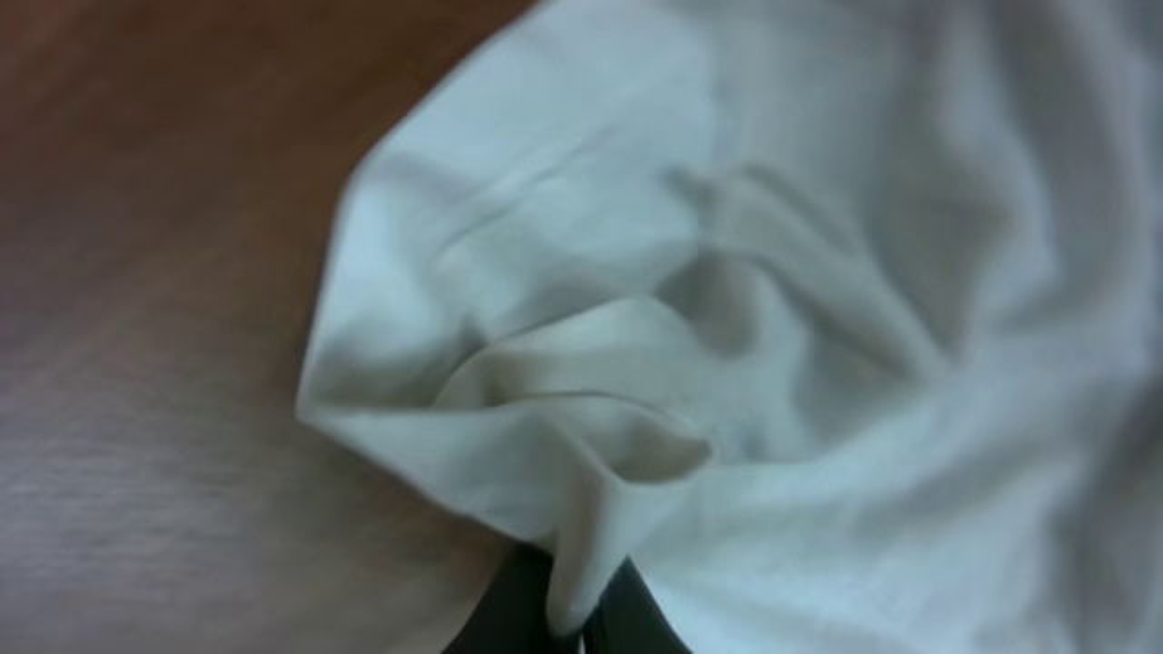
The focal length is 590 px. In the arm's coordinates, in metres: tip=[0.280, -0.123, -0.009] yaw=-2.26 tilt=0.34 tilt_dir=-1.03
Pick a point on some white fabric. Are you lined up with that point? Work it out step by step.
White fabric: pixel (733, 336)
Going straight down, the gripper lands at: (570, 523)
Error right in the image: about 0.028 m
Error up in the image: about 0.032 m
Image right, in the arm's axes = (cos(yaw), sin(yaw)) = (cos(-2.26), sin(-2.26)) = (-0.636, -0.772)
Image up, in the arm's axes = (-sin(yaw), cos(yaw)) = (0.772, -0.636)
Move = error right * image right + error up * image up = 0.028 * (-0.636, -0.772) + 0.032 * (0.772, -0.636) = (0.007, -0.042) m
Target = tip + move = (0.280, -0.123) + (0.007, -0.042) = (0.287, -0.165) m
Length of the move = sqrt(0.007^2 + (-0.042)^2) = 0.043 m
Lined up (within 0.02 m)? 0.043 >= 0.02, so no
